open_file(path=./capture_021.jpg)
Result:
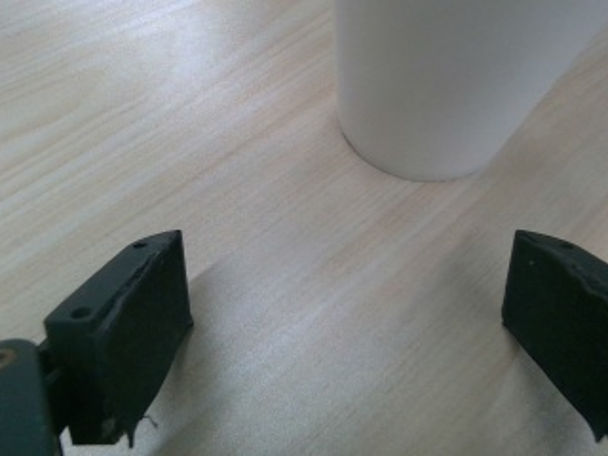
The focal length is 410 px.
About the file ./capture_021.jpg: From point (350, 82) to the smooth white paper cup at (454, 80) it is 3.2 centimeters.
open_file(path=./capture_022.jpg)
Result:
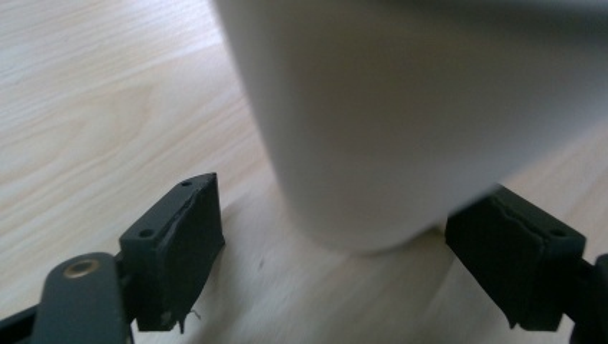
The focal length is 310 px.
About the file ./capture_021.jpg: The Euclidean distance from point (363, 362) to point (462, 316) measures 2.9 centimeters.
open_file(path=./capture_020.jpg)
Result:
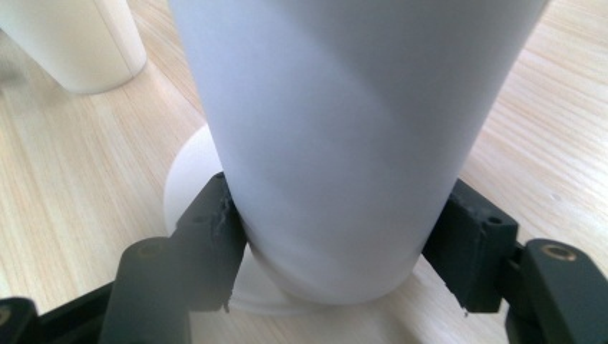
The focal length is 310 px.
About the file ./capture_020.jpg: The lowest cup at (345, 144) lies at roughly 4.6 centimeters from the camera.
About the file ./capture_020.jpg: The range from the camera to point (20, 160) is 15.6 centimeters.
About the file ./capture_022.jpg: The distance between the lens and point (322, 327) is 9.6 centimeters.
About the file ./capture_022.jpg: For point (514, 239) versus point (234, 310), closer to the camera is point (514, 239).
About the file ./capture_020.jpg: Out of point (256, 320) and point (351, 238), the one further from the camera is point (256, 320).
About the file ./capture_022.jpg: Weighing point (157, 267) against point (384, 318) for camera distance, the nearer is point (157, 267).
